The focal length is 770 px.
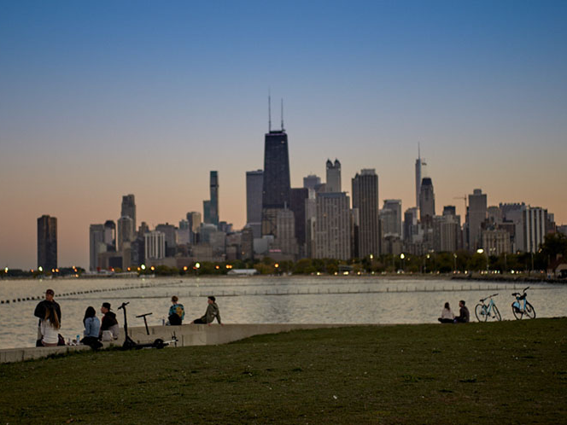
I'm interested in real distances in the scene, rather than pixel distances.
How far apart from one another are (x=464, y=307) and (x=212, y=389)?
2100 cm

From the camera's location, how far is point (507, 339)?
66.9 feet

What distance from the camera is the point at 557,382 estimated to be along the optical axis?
13315mm

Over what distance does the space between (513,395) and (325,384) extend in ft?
11.1

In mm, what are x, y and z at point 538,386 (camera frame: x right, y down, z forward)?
(4244, 2900, 13108)

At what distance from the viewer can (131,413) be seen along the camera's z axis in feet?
40.5

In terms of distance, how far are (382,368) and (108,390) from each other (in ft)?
18.0

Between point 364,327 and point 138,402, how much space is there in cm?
1688

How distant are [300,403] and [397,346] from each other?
7.82m

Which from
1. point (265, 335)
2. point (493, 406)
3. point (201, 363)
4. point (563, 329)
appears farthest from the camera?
point (265, 335)

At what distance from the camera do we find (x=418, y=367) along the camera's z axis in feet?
51.6

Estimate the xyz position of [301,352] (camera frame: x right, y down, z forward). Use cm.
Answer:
(44, 351, 1945)

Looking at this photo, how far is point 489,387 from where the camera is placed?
13.2m

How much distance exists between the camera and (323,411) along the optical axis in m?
11.9

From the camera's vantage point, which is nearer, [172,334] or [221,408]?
[221,408]

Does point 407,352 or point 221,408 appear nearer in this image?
point 221,408

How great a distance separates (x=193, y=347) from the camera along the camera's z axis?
2250 centimetres

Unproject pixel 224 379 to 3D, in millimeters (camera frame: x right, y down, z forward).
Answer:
(-1179, 3315, 15280)

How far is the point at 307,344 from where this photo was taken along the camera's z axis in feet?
71.2

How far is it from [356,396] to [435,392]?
1.29 metres

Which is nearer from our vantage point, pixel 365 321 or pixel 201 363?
pixel 201 363

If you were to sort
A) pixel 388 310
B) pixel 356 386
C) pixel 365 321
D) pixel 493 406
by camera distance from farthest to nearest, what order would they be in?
1. pixel 388 310
2. pixel 365 321
3. pixel 356 386
4. pixel 493 406

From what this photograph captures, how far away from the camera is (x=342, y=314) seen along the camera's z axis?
6697 cm
